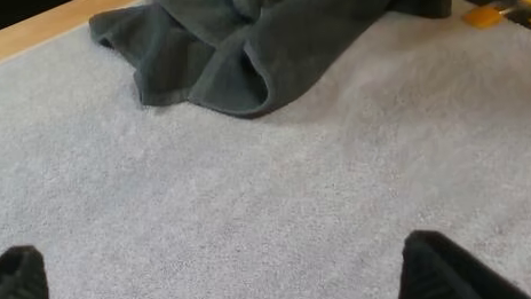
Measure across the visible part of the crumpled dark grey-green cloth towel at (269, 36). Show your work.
Real size ≈ 33.1 cm
Endpoints: (127, 62), (451, 5)
Size in pixels = √((451 − 127)² + (62 − 5)²) = 329 px
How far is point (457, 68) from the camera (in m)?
0.645
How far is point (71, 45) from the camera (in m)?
0.697
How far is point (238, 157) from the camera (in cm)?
56.9
